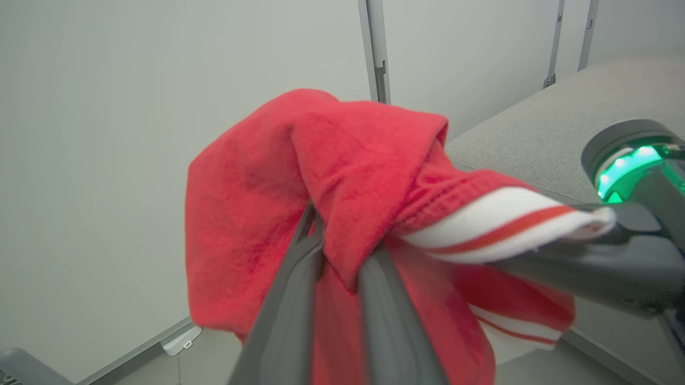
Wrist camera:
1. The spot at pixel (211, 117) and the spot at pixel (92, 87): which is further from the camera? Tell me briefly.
Probably the spot at pixel (211, 117).
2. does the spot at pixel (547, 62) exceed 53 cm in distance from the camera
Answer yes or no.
Yes.
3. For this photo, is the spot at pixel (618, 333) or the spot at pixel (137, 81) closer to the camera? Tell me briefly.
Closer: the spot at pixel (618, 333)
